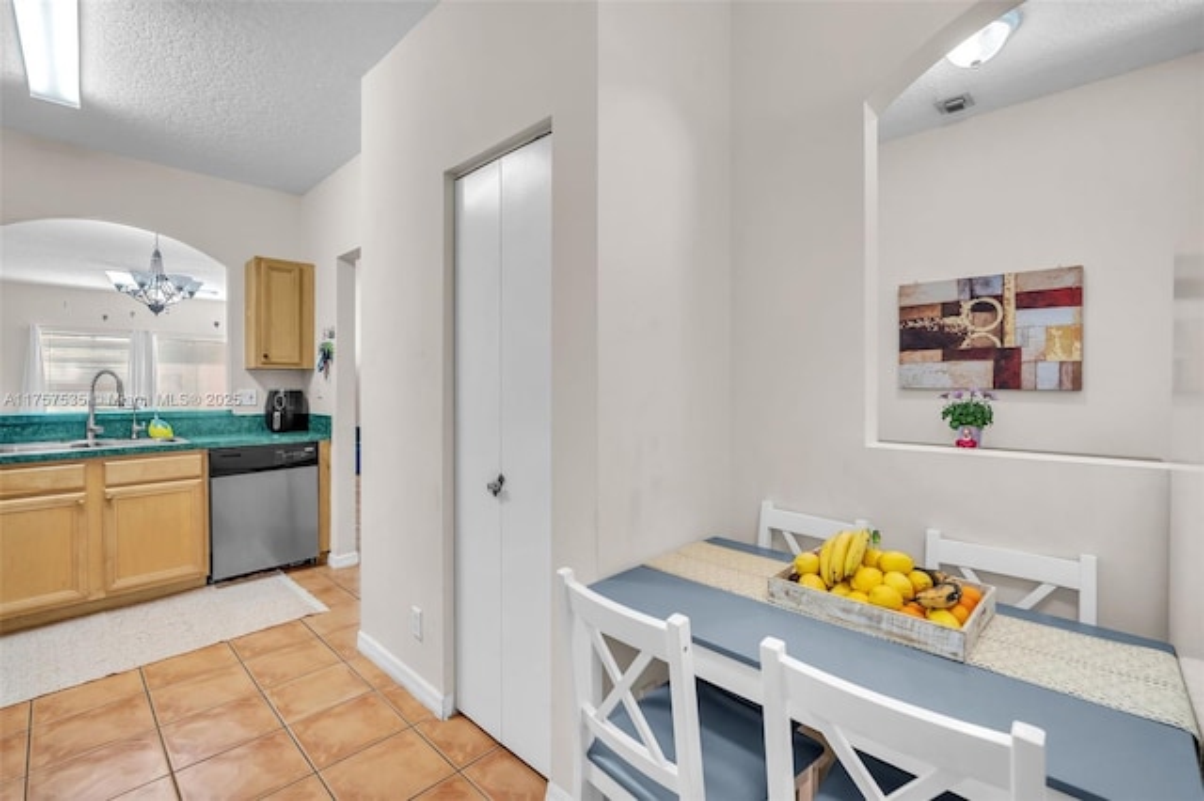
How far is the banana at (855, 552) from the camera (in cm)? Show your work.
Edge pixels: (864, 528), (849, 578)
True size ≈ 12.9 cm
Size in the image = sqrt((864 - 849)^2 + (578 - 528)^2) = 52 px
Focal length ≈ 540 px
Distance = focal length * true size / size in the image = 540 * 12.9 / 52 = 134.0 cm
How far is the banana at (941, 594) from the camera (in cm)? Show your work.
Edge pixels: (915, 599), (961, 594)
True size ≈ 10.1 cm
Size in the image = sqrt((961 - 915)^2 + (599 - 594)^2) = 46 px
Distance = focal length * true size / size in the image = 540 * 10.1 / 46 = 118.6 cm
